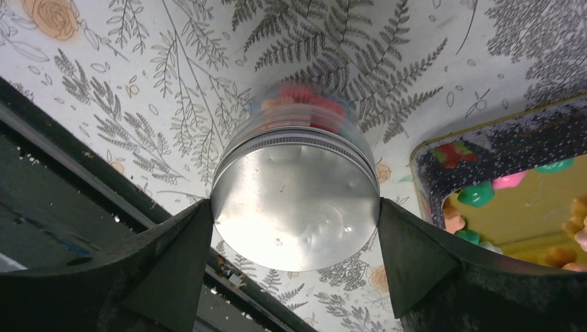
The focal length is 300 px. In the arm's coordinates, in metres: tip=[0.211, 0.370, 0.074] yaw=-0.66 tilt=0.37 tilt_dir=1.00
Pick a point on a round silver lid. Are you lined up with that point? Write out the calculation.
Round silver lid: pixel (296, 189)
Going straight down, the gripper lands at: (294, 206)
Offset right in the image ≈ 0.001 m
Offset up in the image ≈ 0.017 m
Image right, in the arm's axes = (cos(yaw), sin(yaw)) = (cos(-0.66), sin(-0.66)) = (0.790, -0.613)
Image up, in the arm's axes = (-sin(yaw), cos(yaw)) = (0.613, 0.790)
Move = offset right × image right + offset up × image up = 0.001 × (0.790, -0.613) + 0.017 × (0.613, 0.790) = (0.011, 0.013) m
Goal = tip + move = (0.211, 0.370) + (0.011, 0.013) = (0.222, 0.383) m
Length of the move = √(0.011² + 0.013²) = 0.017 m
Lined up (within 0.02 m)? 0.017 < 0.02, so yes
